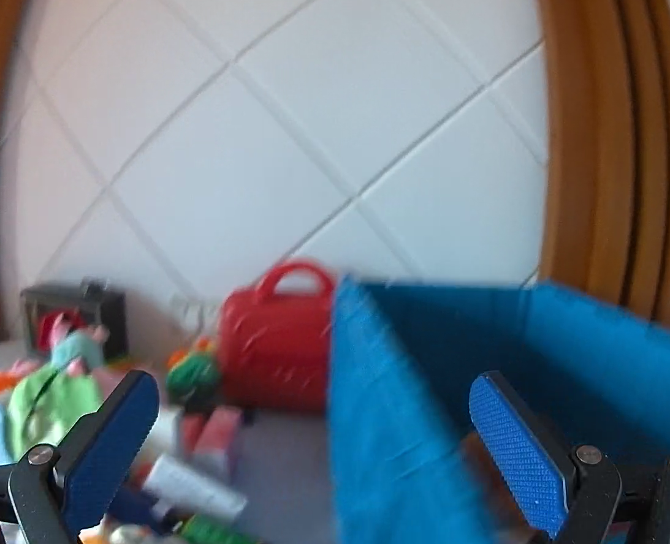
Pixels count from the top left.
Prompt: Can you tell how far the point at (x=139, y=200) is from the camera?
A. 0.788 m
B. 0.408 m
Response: A.

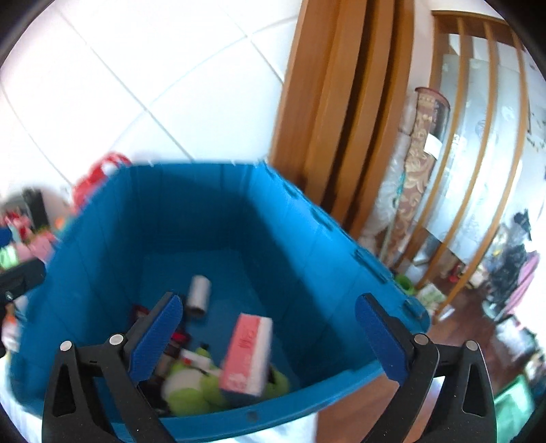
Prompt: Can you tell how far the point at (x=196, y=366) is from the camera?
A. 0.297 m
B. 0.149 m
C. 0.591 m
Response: A.

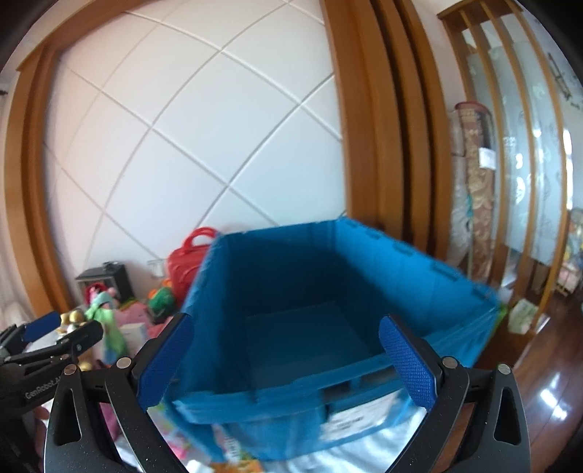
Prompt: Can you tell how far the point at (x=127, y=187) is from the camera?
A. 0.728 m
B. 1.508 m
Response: A.

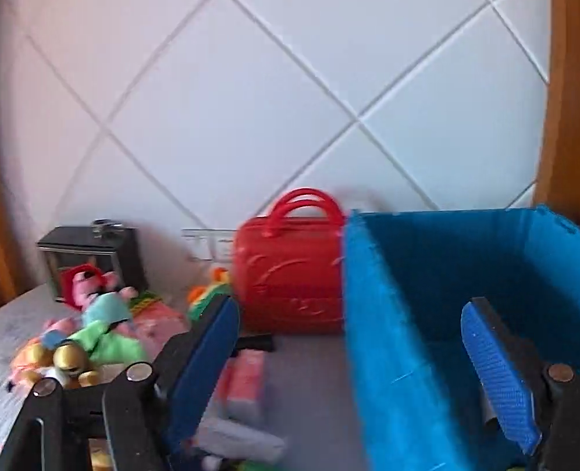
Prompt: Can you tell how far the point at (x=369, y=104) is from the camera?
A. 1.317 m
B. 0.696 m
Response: B.

